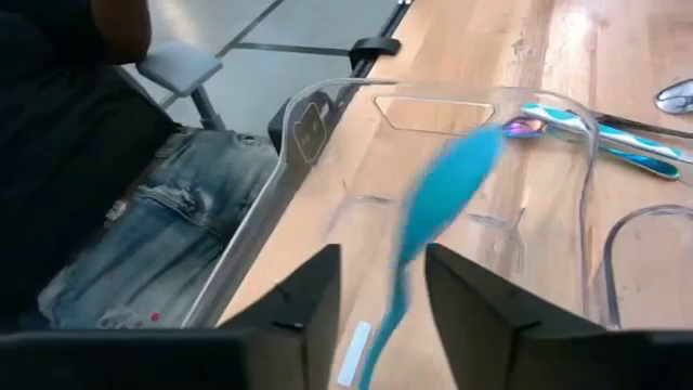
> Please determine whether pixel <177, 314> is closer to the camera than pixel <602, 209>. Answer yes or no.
No.
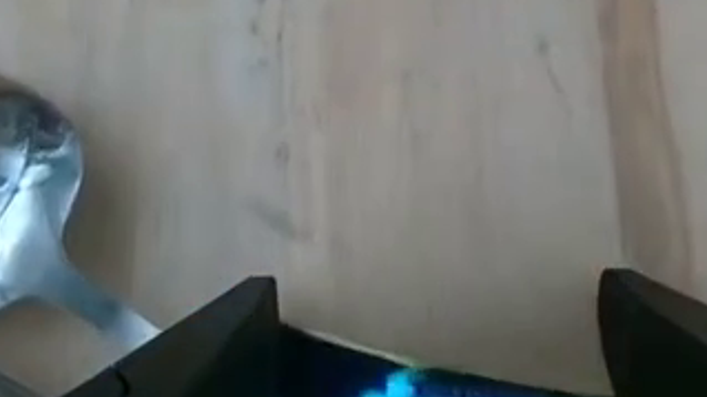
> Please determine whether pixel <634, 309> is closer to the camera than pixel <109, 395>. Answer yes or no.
No.
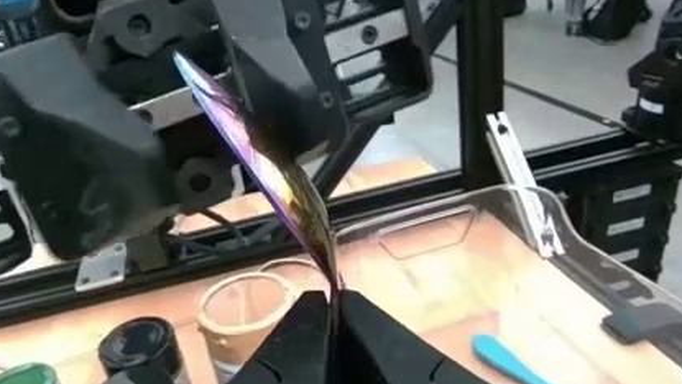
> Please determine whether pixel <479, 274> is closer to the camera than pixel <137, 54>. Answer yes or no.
No.
